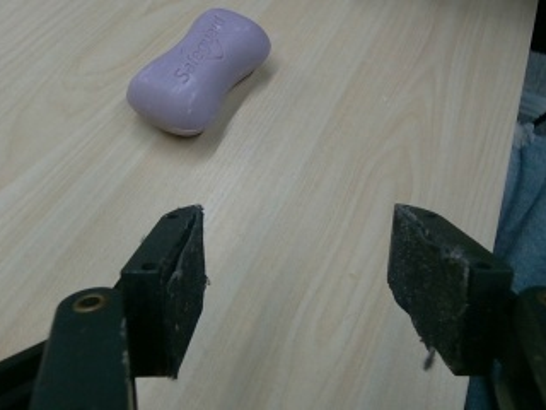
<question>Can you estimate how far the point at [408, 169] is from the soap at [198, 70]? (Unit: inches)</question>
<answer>5.2</answer>
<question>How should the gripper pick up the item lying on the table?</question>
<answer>Close the jaws gently across its narrow middle, since it may be slippery or dent if squeezed hard.</answer>
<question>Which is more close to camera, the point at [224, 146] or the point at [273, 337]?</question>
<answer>point at [273, 337]</answer>
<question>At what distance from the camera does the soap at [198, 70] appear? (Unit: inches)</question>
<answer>7.7</answer>
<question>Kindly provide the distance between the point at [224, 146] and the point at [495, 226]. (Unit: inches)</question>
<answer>6.3</answer>
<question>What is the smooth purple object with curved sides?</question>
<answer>A bar of soap</answer>
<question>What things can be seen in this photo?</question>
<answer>Soap bar, wooden table, gripper jaws, blue denim</answer>
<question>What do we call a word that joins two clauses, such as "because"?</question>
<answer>It is called a conjunction.</answer>
